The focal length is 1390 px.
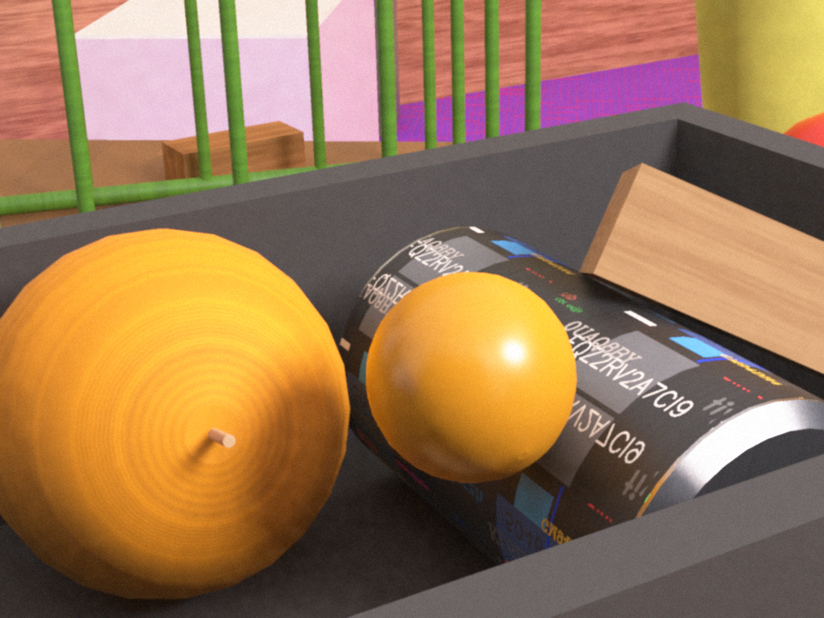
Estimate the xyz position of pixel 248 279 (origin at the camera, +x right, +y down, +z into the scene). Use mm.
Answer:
(-34, -6, 292)

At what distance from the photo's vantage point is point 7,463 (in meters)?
0.281

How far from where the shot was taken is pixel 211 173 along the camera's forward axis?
58.9 cm

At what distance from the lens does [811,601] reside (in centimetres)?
21.1

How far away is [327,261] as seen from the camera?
0.367m

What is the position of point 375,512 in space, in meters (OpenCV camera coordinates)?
(-0.009, 0.051, 0.347)

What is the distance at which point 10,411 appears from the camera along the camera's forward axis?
0.915 ft

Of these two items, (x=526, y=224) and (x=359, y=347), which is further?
(x=526, y=224)

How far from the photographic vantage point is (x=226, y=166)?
604mm

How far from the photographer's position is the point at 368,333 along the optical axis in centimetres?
32.9

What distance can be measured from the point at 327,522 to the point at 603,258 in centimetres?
10.1

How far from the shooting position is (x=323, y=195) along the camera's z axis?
360mm

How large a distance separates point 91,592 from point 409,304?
117 mm

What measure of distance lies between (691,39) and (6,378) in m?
3.874

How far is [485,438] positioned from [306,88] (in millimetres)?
1527

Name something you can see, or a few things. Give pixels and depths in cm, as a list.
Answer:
- ball (471, 377): 24.3 cm

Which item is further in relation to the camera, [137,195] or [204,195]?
[137,195]

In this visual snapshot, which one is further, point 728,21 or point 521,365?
point 728,21
